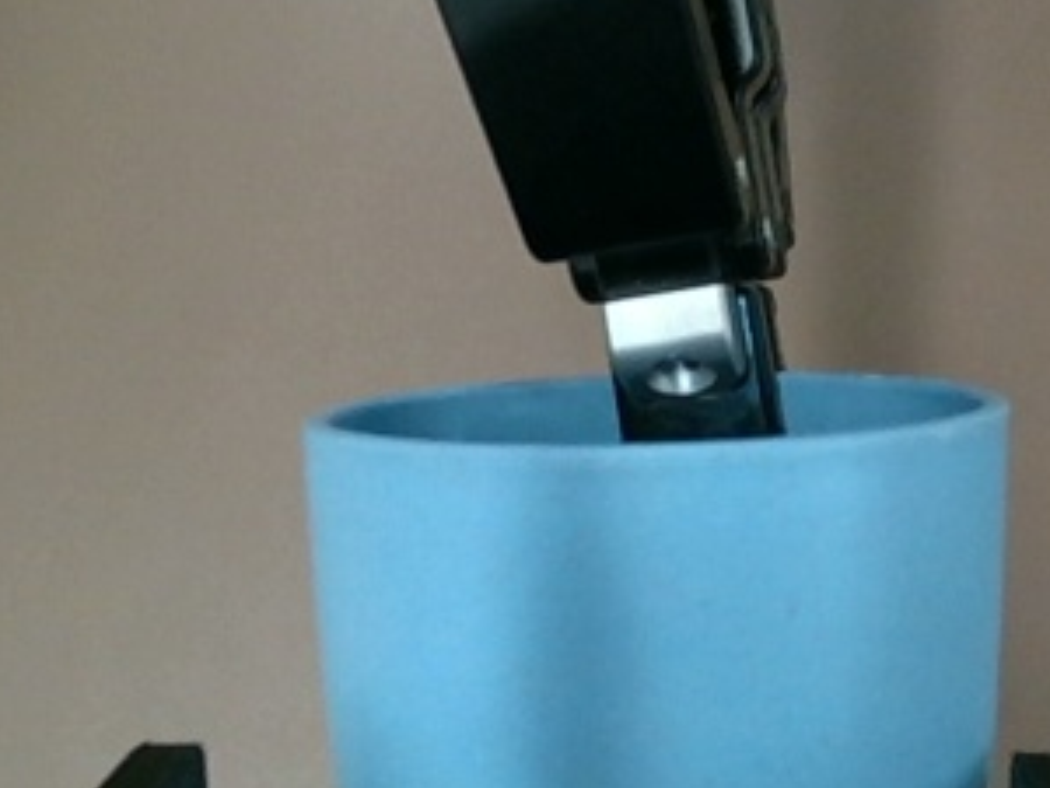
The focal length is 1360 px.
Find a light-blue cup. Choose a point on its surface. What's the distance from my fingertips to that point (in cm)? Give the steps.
Where the fingertips would meet: at (615, 777), depth ~ 16.4 cm
Light-blue cup: at (663, 688), depth ~ 14.7 cm
Ahead = object depth - fingertip depth = 14.7 - 16.4 = -1.7 cm
Right of the fingertips ~ 0.6 cm
Down from the fingertips ~ -1.6 cm
Straight-line distance = sqrt(ahead**2 + right**2 + down**2) = sqrt((-1.7)**2 + 0.6**2 + (-1.6)**2) = 2.4 cm
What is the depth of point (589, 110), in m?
0.175
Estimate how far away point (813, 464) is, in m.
0.149
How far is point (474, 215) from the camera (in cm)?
56.2
